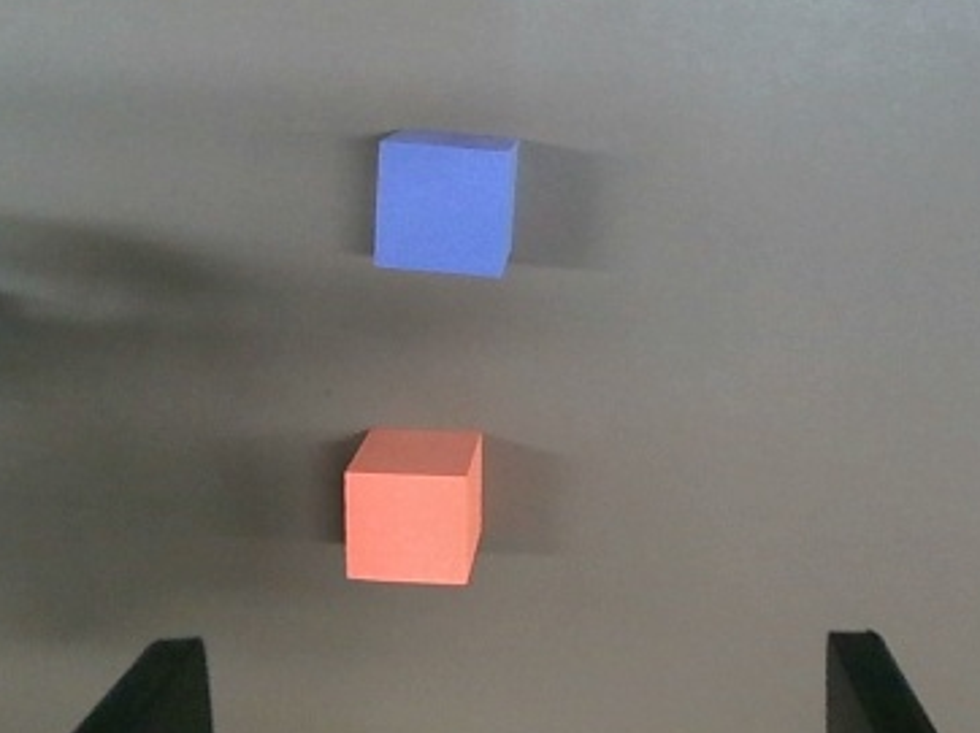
Relative to where the gripper currently aims, the purple block near column 448, row 204 lies 5.1 centimetres left and 5.3 centimetres up.
The approach depth from the fingertips to the orange block near column 415, row 504 is about 35.3 centimetres.
To grasp the orange block near column 415, row 504, the jaws have to slide left.
